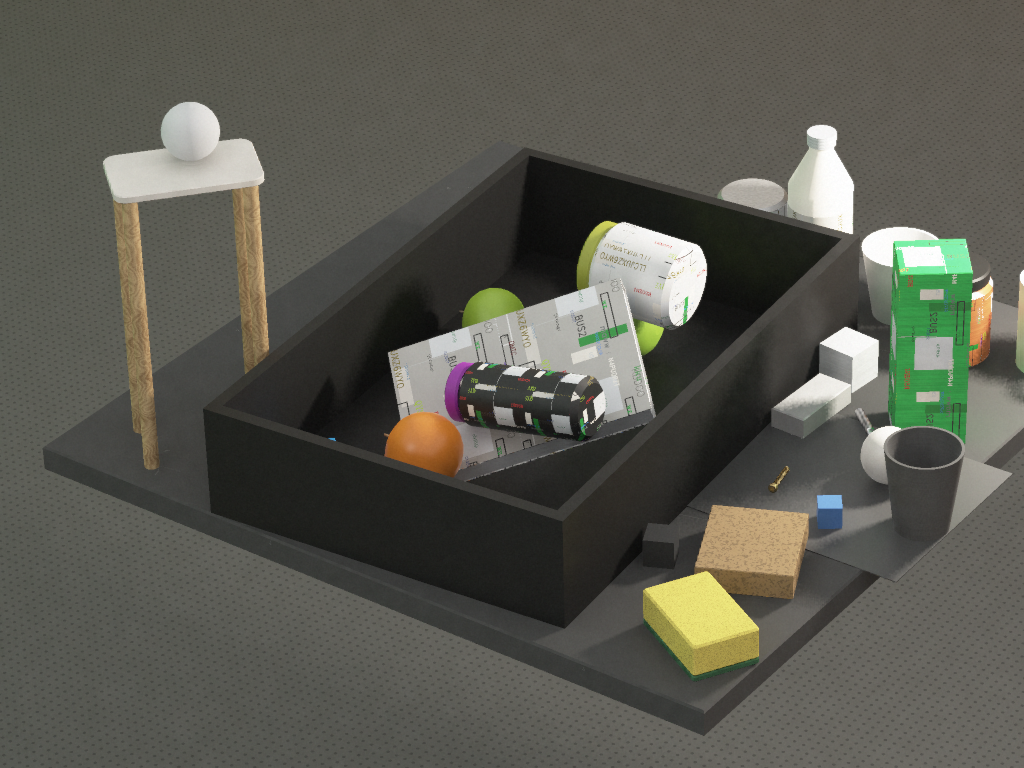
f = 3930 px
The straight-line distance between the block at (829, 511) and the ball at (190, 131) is 0.71 m.
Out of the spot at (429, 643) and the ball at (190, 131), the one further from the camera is the spot at (429, 643).
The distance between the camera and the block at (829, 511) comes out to 3.77 m.
